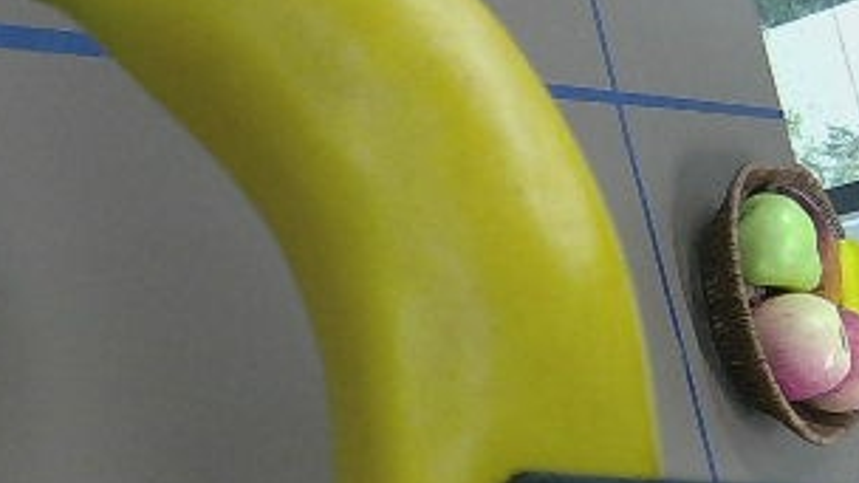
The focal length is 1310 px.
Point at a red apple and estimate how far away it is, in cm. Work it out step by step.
Location: (803, 346)
Edge pixels: (790, 294), (819, 395)
Size in pixels = sqrt((819 - 790)^2 + (395 - 294)^2) = 105 px
Physical size: about 7.7 cm
Depth = focal length * physical size / size in pixels = 1310 * 7.7 / 105 = 96.1 cm
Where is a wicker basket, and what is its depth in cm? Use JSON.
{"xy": [727, 292], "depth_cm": 98.0}
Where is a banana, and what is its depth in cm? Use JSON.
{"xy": [357, 91], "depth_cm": 15.6}
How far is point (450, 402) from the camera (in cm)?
14.7
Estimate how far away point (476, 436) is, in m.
0.15
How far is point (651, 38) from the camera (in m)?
1.03
